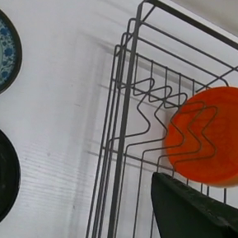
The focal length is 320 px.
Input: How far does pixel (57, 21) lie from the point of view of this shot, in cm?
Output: I'd say 49.5 cm.
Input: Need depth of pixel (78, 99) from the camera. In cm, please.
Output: Looks like 47.9 cm.
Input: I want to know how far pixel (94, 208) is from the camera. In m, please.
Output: I'd estimate 0.446 m.
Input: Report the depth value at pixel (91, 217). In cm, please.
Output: Its depth is about 43.5 cm.
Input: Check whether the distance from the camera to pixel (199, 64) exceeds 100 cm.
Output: nope
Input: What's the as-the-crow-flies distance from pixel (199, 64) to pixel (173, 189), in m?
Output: It's about 0.554 m.
